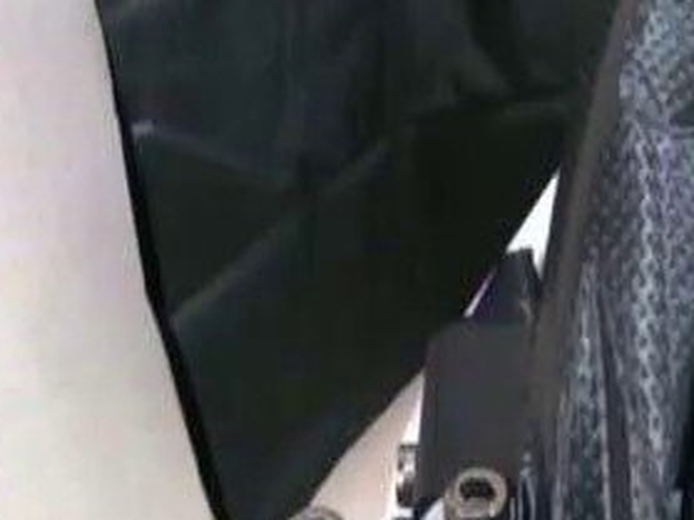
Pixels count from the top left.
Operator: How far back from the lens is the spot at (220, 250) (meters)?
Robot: 0.359 m
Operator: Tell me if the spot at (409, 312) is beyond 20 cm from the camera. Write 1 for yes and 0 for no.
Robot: 1
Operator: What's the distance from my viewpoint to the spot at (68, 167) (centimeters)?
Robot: 38.0 cm
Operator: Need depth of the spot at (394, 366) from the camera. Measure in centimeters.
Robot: 45.8 cm
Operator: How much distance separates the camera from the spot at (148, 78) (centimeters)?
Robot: 31.9 cm
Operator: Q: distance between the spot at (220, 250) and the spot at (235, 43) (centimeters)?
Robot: 6.6 cm
